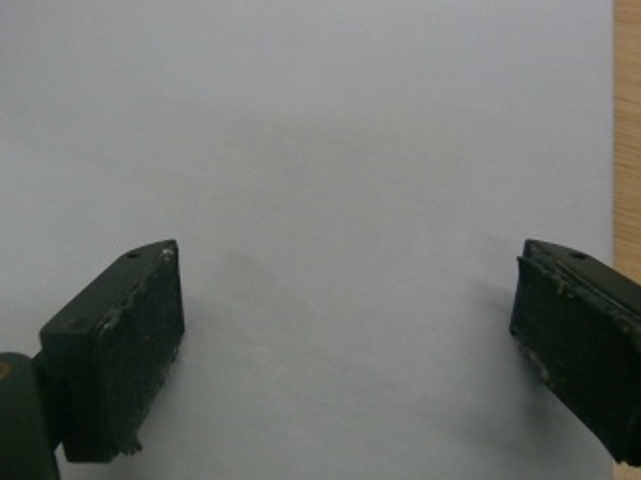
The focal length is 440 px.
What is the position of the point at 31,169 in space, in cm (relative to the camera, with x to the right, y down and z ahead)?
(-9.2, -2.3, 13.6)

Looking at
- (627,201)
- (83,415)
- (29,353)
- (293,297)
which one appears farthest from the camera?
(627,201)

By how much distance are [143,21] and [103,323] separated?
0.144m

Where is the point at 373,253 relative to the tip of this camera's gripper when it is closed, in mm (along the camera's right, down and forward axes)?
(9, -3, 15)

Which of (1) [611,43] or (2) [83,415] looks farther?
(1) [611,43]

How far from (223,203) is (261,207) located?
1.2 cm

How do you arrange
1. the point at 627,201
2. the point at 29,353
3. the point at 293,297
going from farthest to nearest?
the point at 627,201 > the point at 293,297 > the point at 29,353

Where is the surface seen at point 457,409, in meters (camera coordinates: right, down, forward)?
(0.034, 0.042, 0.109)

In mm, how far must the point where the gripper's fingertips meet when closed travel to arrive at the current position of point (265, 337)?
29

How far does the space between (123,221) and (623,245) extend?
0.156 meters

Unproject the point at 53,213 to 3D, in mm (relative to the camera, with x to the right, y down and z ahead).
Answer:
(-81, -8, 130)

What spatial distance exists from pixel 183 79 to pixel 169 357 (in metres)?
0.107

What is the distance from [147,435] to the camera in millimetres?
97

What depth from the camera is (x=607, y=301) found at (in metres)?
0.073

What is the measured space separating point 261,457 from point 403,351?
4.4 centimetres

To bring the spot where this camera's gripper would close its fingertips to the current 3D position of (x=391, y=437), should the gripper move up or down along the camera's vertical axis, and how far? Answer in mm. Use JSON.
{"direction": "down", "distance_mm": 42}

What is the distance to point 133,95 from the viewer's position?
0.150 m

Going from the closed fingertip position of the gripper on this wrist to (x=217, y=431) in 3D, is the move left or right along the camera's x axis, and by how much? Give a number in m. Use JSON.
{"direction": "left", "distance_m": 0.031}

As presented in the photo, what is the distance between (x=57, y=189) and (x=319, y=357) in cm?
9.6

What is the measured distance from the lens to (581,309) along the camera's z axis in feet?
0.249

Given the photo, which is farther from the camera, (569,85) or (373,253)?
(569,85)

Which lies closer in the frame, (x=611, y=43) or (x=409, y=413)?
(x=409, y=413)

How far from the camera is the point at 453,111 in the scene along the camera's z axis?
5.93 inches

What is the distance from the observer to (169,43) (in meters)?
0.161

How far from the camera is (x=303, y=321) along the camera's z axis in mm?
119

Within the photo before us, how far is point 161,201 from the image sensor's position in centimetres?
13.3

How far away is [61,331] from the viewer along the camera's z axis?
0.062 m
